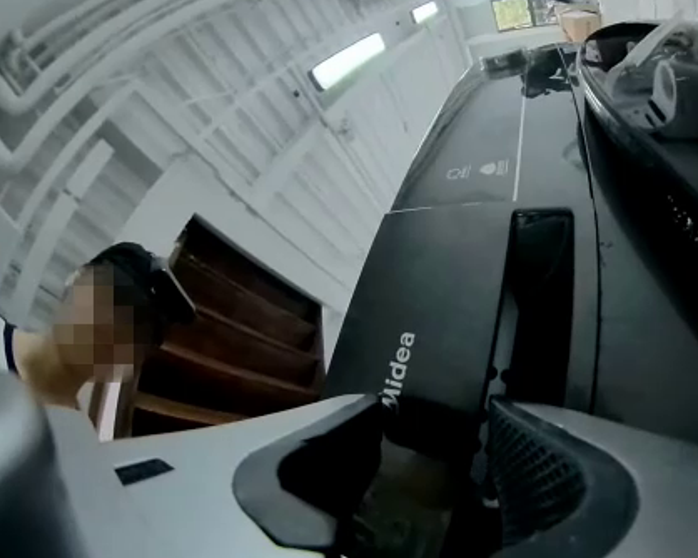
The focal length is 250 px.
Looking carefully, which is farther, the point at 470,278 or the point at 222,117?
the point at 222,117

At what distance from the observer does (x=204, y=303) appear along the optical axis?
1554 millimetres

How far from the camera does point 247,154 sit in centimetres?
186.6

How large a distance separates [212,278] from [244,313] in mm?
315

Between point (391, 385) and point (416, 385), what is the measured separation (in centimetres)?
1.2

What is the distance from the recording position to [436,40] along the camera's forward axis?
344.7cm

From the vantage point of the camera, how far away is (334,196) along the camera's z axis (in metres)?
2.54

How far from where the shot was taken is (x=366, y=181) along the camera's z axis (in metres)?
2.86

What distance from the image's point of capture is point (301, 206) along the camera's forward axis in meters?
2.27

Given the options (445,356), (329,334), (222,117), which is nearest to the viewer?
(445,356)

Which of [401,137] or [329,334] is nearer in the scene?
[329,334]

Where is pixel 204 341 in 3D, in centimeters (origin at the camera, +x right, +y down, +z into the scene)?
(-83.7, 35.0, 143.7)

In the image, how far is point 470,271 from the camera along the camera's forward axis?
106mm

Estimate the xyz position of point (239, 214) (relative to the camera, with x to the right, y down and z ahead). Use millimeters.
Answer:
(-721, -404, 1652)

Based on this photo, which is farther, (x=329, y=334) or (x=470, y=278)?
(x=329, y=334)

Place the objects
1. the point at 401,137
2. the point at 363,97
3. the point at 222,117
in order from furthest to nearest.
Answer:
the point at 401,137 → the point at 363,97 → the point at 222,117

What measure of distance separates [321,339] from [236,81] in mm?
2145

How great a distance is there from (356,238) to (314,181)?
78.1 cm

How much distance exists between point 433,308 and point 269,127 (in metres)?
2.33

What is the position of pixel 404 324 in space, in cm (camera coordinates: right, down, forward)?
(2.5, 2.2, 11.5)

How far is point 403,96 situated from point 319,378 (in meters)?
3.73

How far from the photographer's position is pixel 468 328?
0.10 m

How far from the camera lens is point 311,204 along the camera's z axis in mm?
2349
